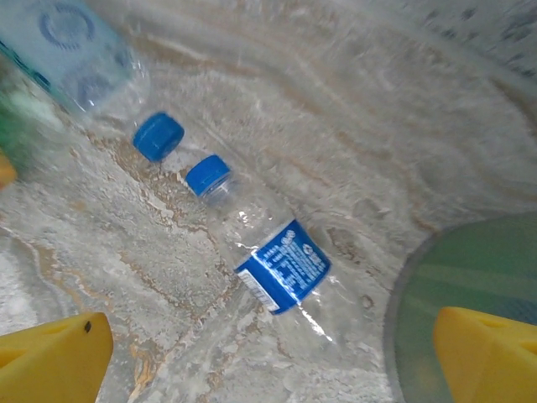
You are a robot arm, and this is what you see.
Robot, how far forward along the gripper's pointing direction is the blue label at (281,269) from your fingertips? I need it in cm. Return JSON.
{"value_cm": 9.9}
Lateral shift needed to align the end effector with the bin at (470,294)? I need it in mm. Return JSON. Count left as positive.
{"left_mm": -130}
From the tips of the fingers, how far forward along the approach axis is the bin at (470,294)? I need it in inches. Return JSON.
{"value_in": 3.8}
